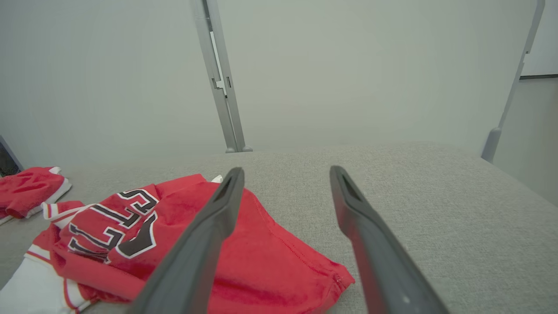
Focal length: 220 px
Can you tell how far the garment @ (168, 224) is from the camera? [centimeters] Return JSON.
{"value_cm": 20.6}
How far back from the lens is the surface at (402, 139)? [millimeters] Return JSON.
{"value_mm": 781}
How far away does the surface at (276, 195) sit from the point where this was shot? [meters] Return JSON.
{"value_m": 0.328}
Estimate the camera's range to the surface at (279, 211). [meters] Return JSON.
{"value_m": 0.295}
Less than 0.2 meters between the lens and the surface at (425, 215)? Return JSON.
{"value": false}
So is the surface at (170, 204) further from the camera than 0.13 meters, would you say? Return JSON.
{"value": true}
